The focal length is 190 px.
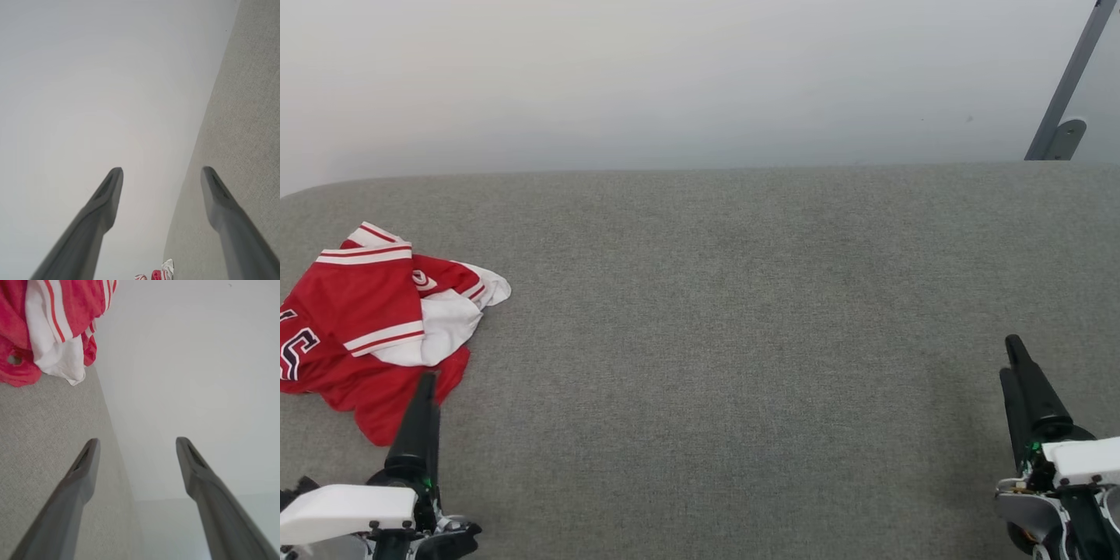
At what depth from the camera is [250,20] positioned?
0.811ft

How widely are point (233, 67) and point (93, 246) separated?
0.304 meters

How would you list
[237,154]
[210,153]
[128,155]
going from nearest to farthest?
[237,154]
[210,153]
[128,155]

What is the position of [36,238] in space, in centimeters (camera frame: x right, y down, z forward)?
(-44.9, 43.1, 86.7)

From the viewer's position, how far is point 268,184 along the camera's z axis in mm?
176

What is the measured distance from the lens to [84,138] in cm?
64.5

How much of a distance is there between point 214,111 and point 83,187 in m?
0.567

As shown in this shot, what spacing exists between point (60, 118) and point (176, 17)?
43.3 centimetres

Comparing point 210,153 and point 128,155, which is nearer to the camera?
point 210,153

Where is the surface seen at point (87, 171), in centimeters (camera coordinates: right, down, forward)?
(-18.3, 11.0, 70.0)

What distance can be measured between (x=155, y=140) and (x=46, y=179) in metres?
0.410

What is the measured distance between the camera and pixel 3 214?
78.9 centimetres

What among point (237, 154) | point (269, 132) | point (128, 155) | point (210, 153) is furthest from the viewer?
point (128, 155)

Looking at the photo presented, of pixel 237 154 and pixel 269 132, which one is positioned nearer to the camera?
pixel 269 132

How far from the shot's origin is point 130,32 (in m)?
0.497

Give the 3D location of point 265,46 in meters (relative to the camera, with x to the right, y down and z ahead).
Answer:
(0.143, -0.107, 0.205)

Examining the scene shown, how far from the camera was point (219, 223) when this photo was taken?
0.080 m

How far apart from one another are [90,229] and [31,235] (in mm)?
973

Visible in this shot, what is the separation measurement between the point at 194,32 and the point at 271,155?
0.419 meters

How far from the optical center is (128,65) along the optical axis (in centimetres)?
53.5

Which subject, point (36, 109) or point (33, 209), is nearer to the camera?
point (36, 109)

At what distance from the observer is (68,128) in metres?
0.630

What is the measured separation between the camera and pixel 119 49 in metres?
0.519
